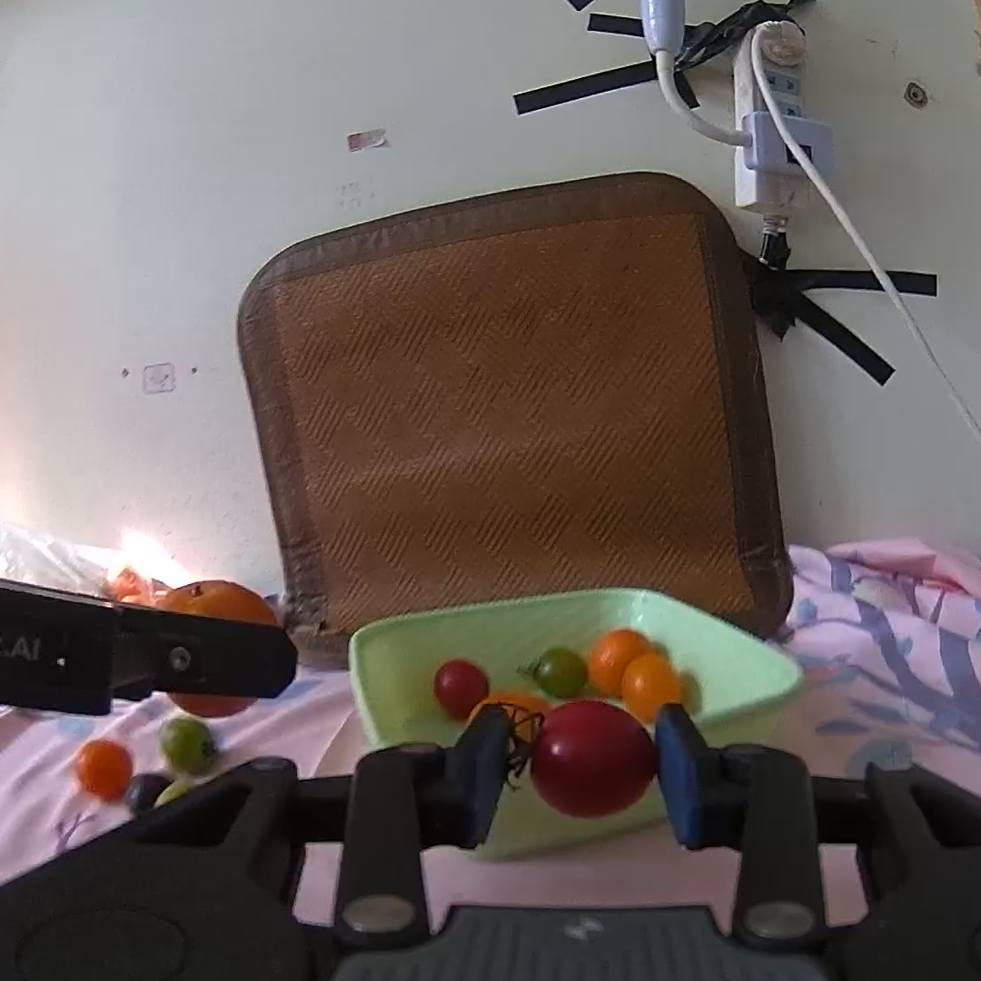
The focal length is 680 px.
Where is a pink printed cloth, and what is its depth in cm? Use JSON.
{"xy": [924, 664], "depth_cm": 37.5}
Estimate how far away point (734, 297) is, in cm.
45.8
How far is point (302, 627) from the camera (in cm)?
49.6
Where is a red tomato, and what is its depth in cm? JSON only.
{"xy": [591, 754], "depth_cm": 12.6}
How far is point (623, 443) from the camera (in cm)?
47.7
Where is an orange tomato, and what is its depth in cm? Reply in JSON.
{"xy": [611, 656], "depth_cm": 34.9}
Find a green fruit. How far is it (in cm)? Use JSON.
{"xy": [187, 746], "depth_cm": 27.7}
